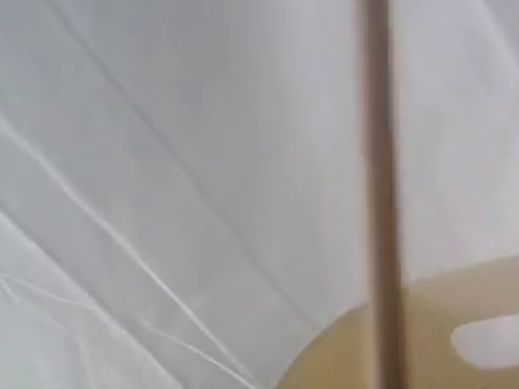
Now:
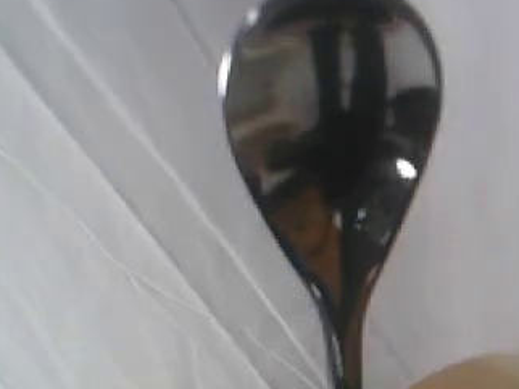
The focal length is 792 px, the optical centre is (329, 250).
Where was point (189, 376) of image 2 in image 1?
[83, 385]
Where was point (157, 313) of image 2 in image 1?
[39, 320]
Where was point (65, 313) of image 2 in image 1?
out of view
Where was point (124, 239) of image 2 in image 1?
out of view
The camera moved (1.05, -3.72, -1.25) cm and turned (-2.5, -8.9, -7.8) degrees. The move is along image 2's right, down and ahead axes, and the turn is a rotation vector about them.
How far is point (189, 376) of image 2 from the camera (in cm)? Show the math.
Same point in image 1: (83, 385)
Lens distortion: small
With the camera's turn undone = (83, 385) rotated by (2.5, 8.9, 7.8) degrees = (200, 321)
Parallax in y = 321 - 376 = -55 px
Pixels from centre = 321 - 250 = 71 px
Depth = (focal length · move down - pixels from centre · move ahead) / parallax = (792 · (-3.72) - 71 · (-1.25)) / (-55) = (-2946.24 - (-88.75)) / (-55) = -2857.49 / (-55) = 52.0 cm
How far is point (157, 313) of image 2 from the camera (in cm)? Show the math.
Same point in image 1: (39, 320)
Lens distortion: small
With the camera's turn undone = (39, 320) rotated by (2.5, 8.9, 7.8) degrees = (168, 253)
Parallax in y = 253 - 313 = -60 px
Pixels from centre = 253 - 250 = 3 px
Depth = (focal length · move down - pixels from centre · move ahead) / parallax = (792 · (-3.72) - 3 · (-1.25)) / (-60) = (-2946.24 - (-3.75)) / (-60) = -2942.49 / (-60) = 49.0 cm
